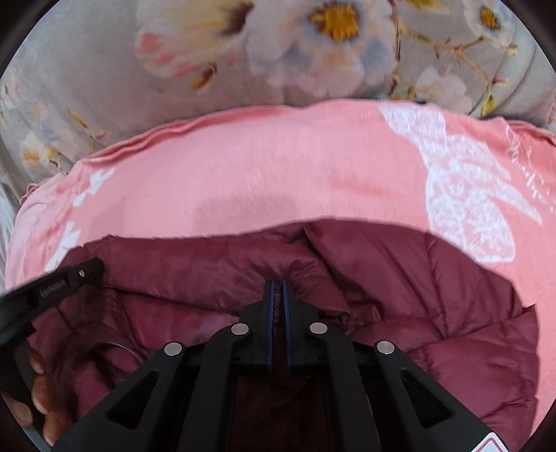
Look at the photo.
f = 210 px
Query: how far apart pixel (x=252, y=358) and the jacket at (x=434, y=313)
A) 0.054 metres B) 0.097 metres
Result: B)
Query: Next: pixel (x=220, y=148) or the pink blanket at (x=261, y=181), which is closer to the camera?
A) the pink blanket at (x=261, y=181) B) pixel (x=220, y=148)
Result: A)
Query: Depth of the jacket at (x=434, y=313) from the viewer?
A) 0.339 metres B) 0.089 metres C) 0.664 metres D) 0.174 metres
Result: B)
Query: What's the distance from my viewpoint to pixel (x=325, y=180)?
A) 0.387 metres B) 0.184 metres
Result: B)
Query: As seen in the photo, which lies farther from the camera: pixel (x=172, y=168) or pixel (x=204, y=227)?
A) pixel (x=172, y=168) B) pixel (x=204, y=227)
Result: A)
Query: Which of pixel (x=332, y=252) and pixel (x=256, y=214) is at the greater distance from the camera?
A) pixel (x=256, y=214) B) pixel (x=332, y=252)
Result: A)
